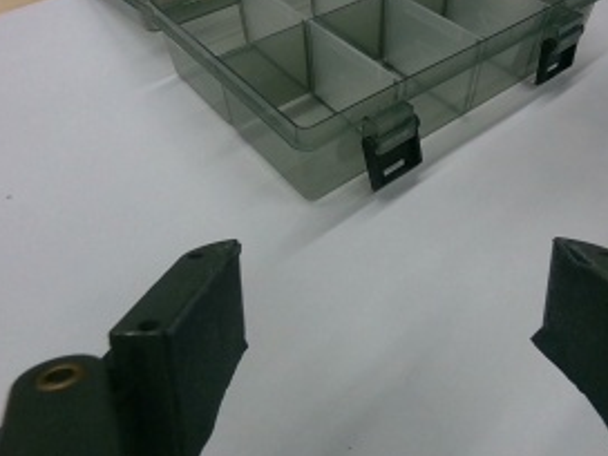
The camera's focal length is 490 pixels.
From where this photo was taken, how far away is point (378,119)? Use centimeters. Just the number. 19
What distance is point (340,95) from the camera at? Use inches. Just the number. 9
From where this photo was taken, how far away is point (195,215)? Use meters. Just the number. 0.21
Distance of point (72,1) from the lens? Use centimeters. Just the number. 34
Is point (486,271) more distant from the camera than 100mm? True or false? true
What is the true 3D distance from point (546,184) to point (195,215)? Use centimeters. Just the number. 15
